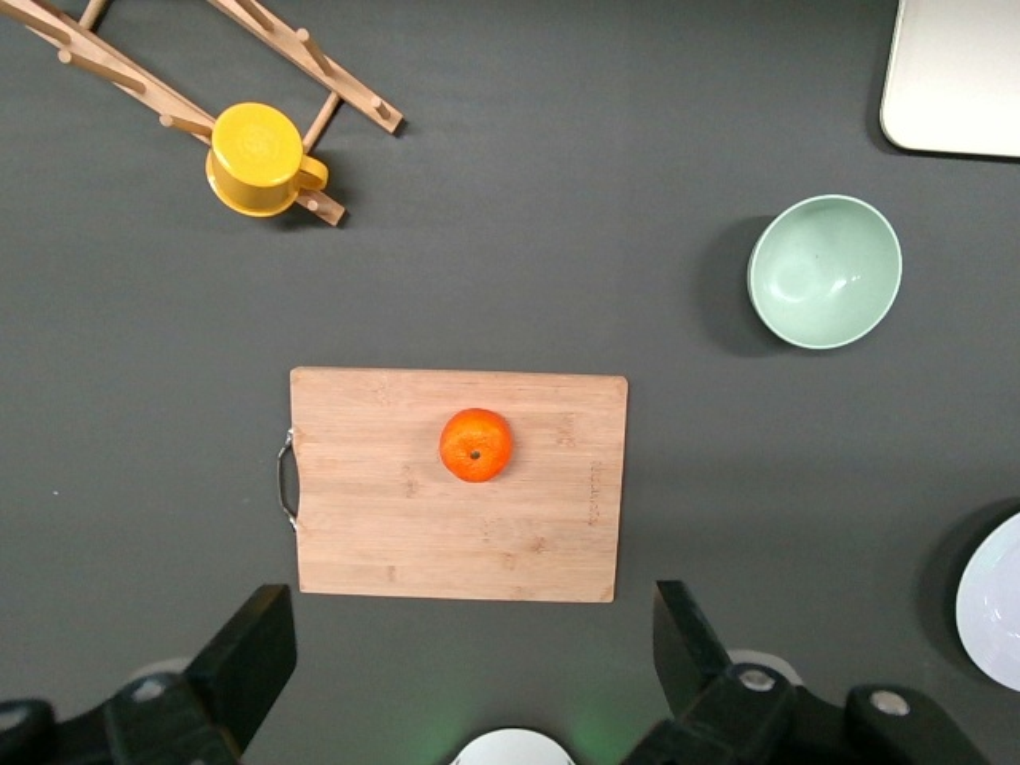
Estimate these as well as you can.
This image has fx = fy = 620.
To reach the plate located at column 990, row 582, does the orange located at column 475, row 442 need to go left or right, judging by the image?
Right.

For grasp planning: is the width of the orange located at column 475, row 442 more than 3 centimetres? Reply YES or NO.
YES.

